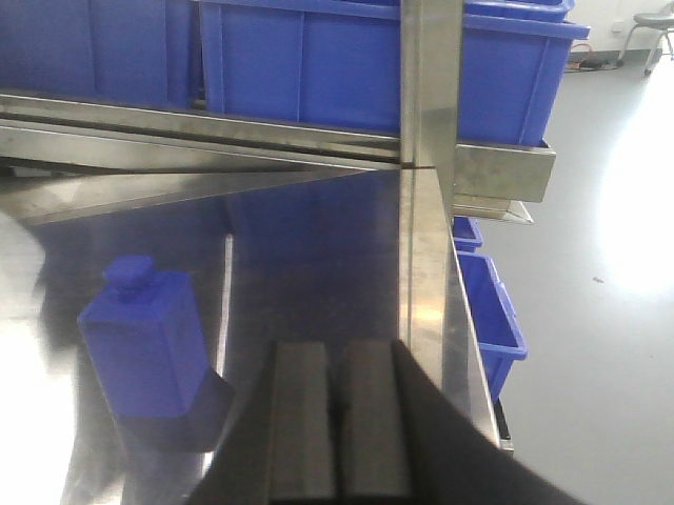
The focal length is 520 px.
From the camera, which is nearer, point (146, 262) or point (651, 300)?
point (146, 262)

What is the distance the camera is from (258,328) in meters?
0.38

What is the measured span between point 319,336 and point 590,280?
6.038ft

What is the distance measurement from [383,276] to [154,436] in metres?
0.21

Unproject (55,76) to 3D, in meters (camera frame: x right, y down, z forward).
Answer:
(-0.393, -0.224, 0.742)

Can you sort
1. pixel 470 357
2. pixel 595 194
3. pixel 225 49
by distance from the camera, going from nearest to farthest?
pixel 470 357 → pixel 225 49 → pixel 595 194

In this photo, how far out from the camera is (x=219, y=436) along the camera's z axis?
0.29 meters

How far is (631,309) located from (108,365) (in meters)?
1.86

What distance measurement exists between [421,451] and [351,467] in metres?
0.01

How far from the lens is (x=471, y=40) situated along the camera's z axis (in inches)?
25.41

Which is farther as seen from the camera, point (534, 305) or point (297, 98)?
point (534, 305)

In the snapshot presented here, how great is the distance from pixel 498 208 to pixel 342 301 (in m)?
0.41

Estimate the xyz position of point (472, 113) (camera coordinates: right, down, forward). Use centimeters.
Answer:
(18.0, -16.1, 68.7)

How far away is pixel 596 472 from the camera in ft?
3.94

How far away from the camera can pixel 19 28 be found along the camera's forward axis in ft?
2.34

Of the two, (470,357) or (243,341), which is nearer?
(470,357)

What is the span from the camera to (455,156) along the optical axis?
2.087ft

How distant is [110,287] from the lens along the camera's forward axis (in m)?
0.29

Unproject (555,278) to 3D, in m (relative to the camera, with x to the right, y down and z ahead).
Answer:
(0.824, 0.160, 1.964)

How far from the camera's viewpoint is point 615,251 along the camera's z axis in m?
2.12

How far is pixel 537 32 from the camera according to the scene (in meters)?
0.62

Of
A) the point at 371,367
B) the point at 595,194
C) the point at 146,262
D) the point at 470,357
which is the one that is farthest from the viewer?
the point at 595,194

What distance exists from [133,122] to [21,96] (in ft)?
0.49
